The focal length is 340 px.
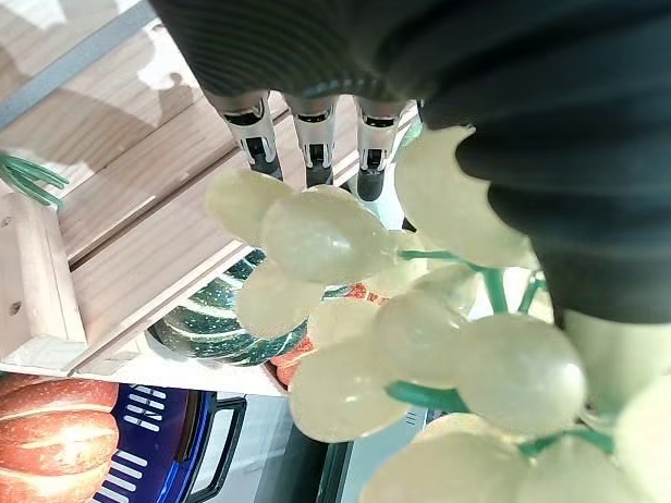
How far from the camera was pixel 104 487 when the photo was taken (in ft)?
1.372

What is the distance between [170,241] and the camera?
8.45 inches

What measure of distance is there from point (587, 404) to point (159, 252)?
0.718 ft

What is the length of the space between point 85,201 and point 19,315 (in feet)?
0.323

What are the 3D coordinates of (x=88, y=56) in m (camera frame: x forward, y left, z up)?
(0.205, 0.140, 0.111)

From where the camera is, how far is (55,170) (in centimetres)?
23.7

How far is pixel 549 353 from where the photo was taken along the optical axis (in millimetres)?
59

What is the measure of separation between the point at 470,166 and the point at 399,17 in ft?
0.083

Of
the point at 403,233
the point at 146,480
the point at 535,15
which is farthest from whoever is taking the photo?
the point at 146,480

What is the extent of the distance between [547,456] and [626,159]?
2.14 inches

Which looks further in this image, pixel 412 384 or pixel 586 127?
pixel 412 384

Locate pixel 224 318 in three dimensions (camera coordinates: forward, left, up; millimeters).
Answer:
(250, 81, -50)

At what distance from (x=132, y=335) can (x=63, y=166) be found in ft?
0.429

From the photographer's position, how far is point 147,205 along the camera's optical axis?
0.761ft

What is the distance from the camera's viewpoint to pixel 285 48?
7.0 cm

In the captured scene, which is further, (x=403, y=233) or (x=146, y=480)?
(x=146, y=480)

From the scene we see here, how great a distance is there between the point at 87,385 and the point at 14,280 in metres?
0.229

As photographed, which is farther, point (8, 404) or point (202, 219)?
point (8, 404)

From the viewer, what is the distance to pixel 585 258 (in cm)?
5.4

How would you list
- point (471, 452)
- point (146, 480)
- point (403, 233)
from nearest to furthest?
point (471, 452)
point (403, 233)
point (146, 480)

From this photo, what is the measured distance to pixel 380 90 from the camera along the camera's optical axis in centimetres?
8.5

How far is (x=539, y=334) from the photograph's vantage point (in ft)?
0.201

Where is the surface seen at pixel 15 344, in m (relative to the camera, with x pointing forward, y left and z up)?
(0.161, 0.150, -0.044)
